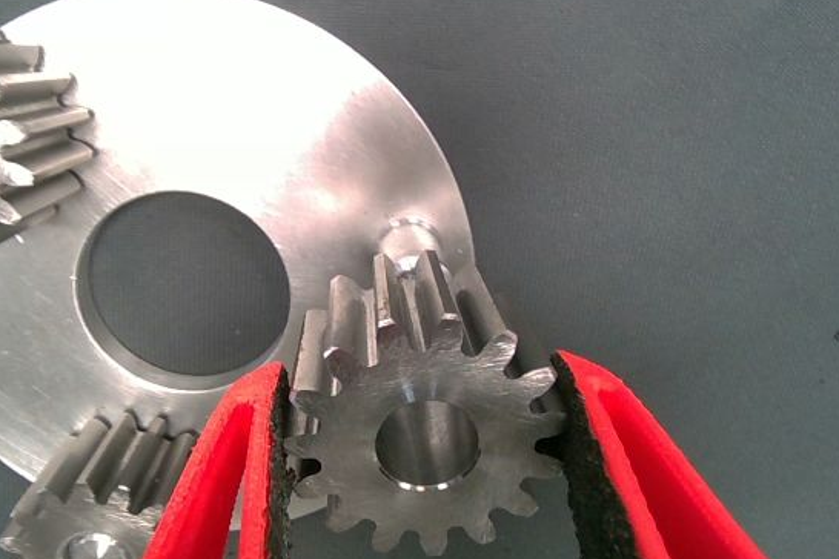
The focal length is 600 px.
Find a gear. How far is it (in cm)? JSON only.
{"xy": [420, 430], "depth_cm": 9.3}
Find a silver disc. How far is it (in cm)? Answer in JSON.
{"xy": [226, 100], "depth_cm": 12.6}
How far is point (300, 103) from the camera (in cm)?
12.7
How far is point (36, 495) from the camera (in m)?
0.125
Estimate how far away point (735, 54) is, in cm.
13.1
